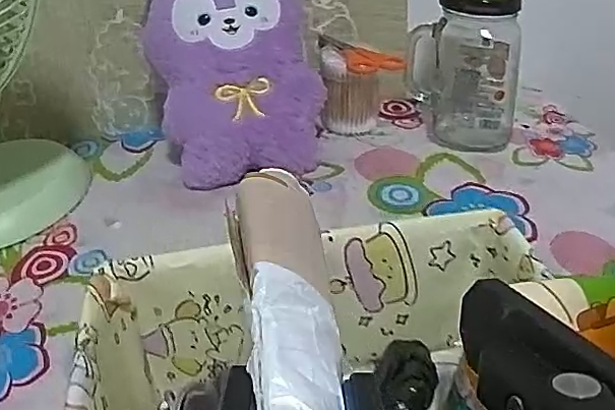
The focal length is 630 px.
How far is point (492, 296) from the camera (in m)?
0.112
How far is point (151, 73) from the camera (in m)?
0.600
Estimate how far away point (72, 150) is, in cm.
59.6
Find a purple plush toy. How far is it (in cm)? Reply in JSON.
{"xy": [223, 35], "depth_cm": 49.0}
